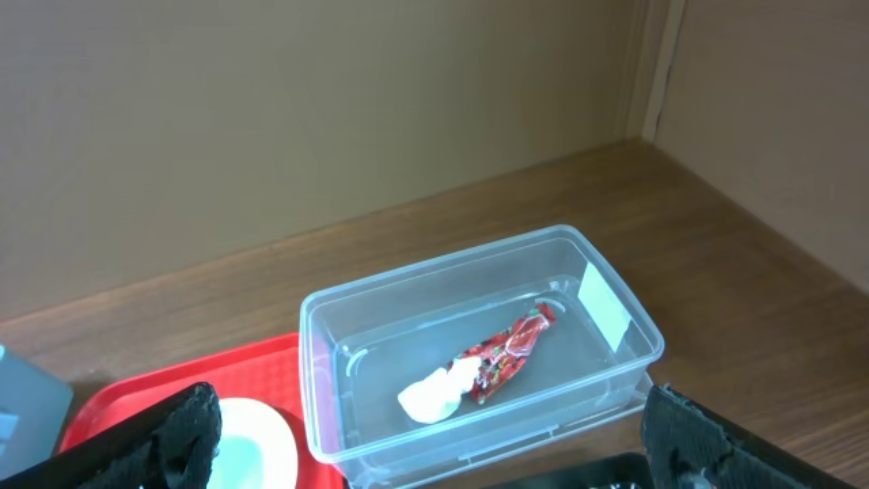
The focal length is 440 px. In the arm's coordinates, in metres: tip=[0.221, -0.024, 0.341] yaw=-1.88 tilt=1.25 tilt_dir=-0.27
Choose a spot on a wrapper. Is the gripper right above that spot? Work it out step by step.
Wrapper: pixel (511, 355)
Going straight down, the gripper lands: below the image
Gap right in the image ≈ 0.046 m
Gap up in the image ≈ 0.223 m
Image right, in the arm's axes = (cos(yaw), sin(yaw)) = (cos(-1.88), sin(-1.88)) = (-0.304, -0.953)
Image up, in the arm's axes = (-sin(yaw), cos(yaw)) = (0.953, -0.304)
Move = gap right · image right + gap up · image up = 0.046 · (-0.304, -0.953) + 0.223 · (0.953, -0.304) = (0.199, -0.112) m
New position = tip + move = (0.221, -0.024) + (0.199, -0.112) = (0.420, -0.136) m
Distance to move = √(0.199² + (-0.112)²) = 0.228 m
Lined up (within 0.02 m)? 0.228 ≥ 0.02, so no
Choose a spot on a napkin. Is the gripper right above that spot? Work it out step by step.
Napkin: pixel (432, 394)
Going straight down, the gripper lands: below the image
Gap right in the image ≈ -0.037 m
Gap up in the image ≈ 0.171 m
Image right, in the arm's axes = (cos(yaw), sin(yaw)) = (cos(-1.88), sin(-1.88)) = (-0.304, -0.953)
Image up, in the arm's axes = (-sin(yaw), cos(yaw)) = (0.953, -0.304)
Move = gap right · image right + gap up · image up = -0.037 · (-0.304, -0.953) + 0.171 · (0.953, -0.304) = (0.174, -0.017) m
New position = tip + move = (0.221, -0.024) + (0.174, -0.017) = (0.395, -0.041) m
Distance to move = √(0.174² + (-0.017)²) = 0.175 m
Lined up (within 0.02 m)? 0.175 ≥ 0.02, so no
